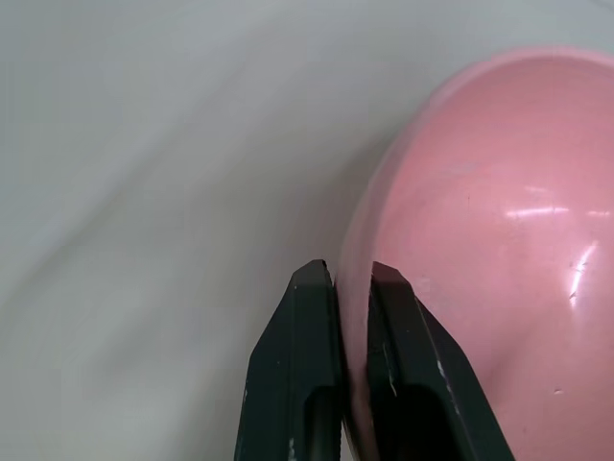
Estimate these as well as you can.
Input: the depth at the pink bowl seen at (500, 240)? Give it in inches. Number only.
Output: 5.1
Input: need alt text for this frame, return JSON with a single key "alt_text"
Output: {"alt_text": "Close-up of dark gripper jaws on either side of a glossy pink bowl's rim, over a pale surface"}
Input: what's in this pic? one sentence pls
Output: A dark two-fingered gripper is positioned around the rim of a shiny pink bowl, against a pale, slightly wrinkled surface.
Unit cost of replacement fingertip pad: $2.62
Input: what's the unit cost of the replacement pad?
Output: The replacement fingertip pad costs $2.62 per unit.
